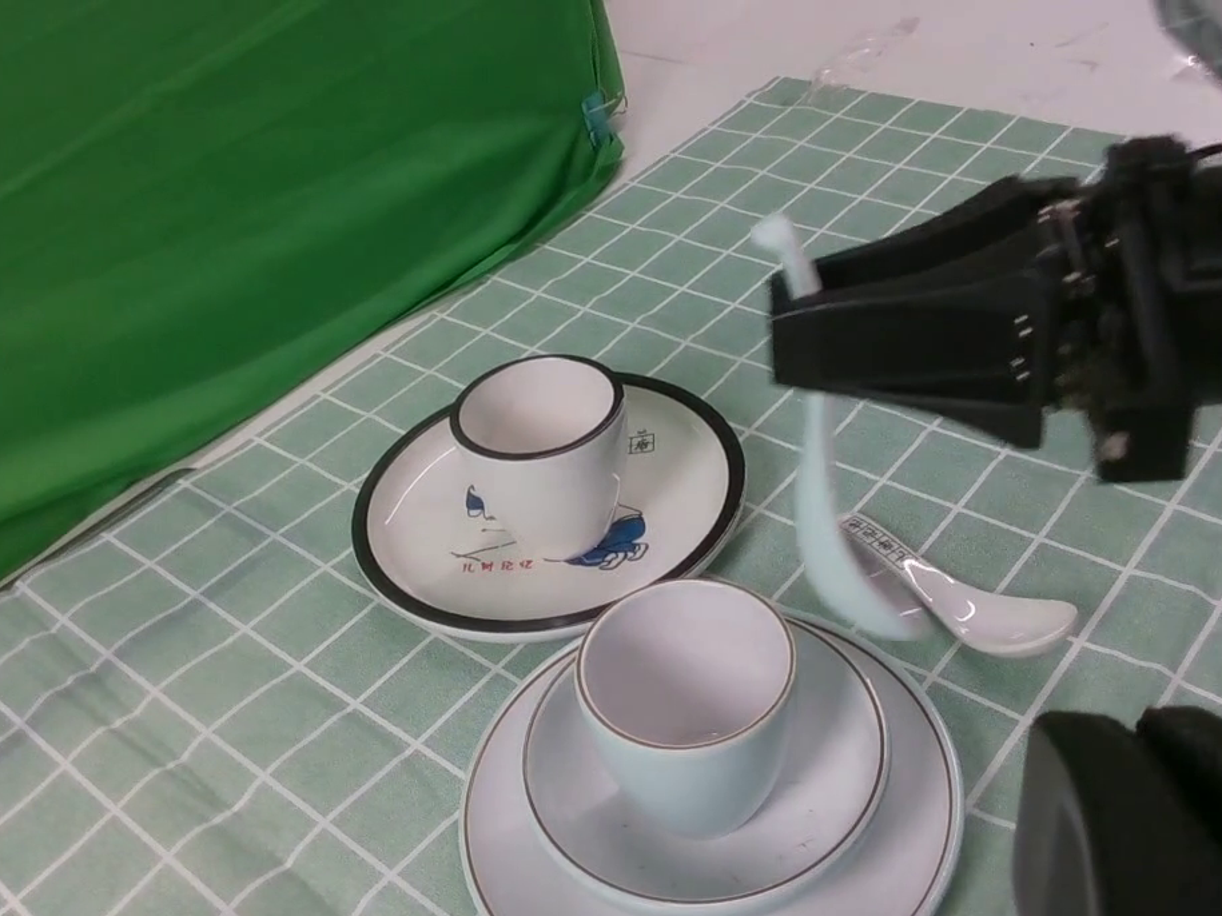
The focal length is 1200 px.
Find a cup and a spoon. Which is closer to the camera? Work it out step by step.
Cup: at (688, 652), depth ≈ 41.9 cm
Spoon: at (996, 622), depth ≈ 49.0 cm
Compare the depths: 41.9 < 49.0
Closer: cup
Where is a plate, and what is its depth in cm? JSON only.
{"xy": [450, 572], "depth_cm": 56.1}
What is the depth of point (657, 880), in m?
0.419
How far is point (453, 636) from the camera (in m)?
0.516
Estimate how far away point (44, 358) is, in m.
0.600
